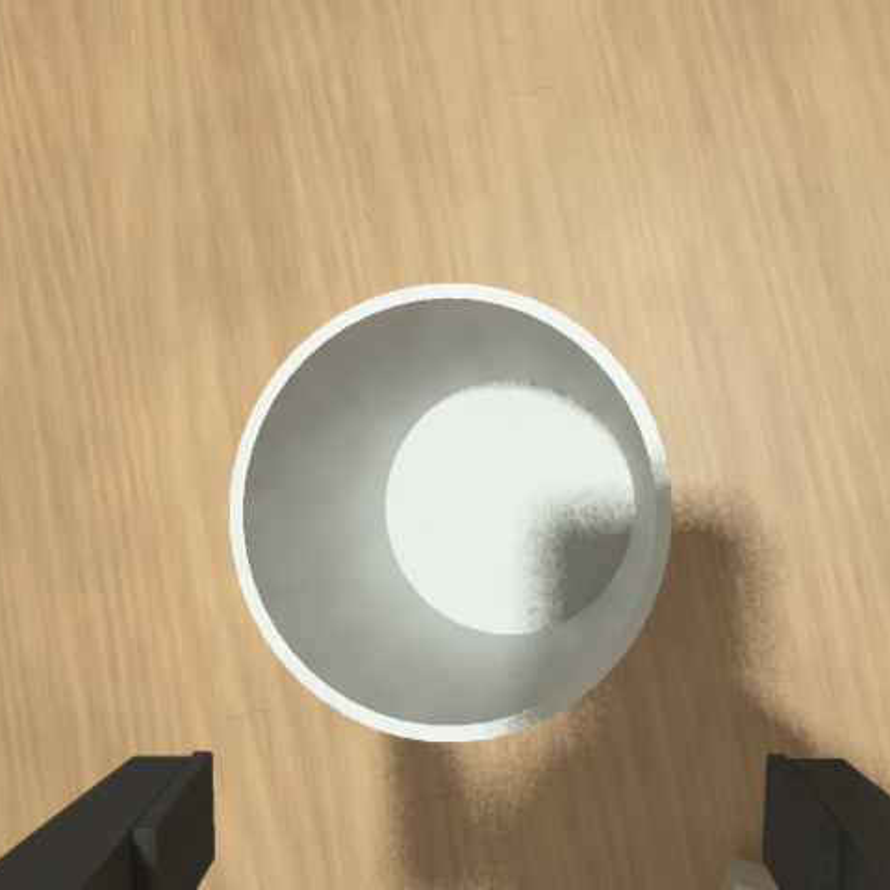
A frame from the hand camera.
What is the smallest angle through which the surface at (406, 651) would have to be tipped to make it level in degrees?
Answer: Approximately 85 deg
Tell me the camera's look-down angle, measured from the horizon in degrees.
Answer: Approximately 74 deg
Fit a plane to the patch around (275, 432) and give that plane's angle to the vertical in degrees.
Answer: Approximately 1 deg
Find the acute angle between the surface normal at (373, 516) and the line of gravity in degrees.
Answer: Approximately 81 deg
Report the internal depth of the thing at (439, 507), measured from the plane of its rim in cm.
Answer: Approximately 5.8 centimeters
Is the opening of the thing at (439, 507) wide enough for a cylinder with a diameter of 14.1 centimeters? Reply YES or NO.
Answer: NO
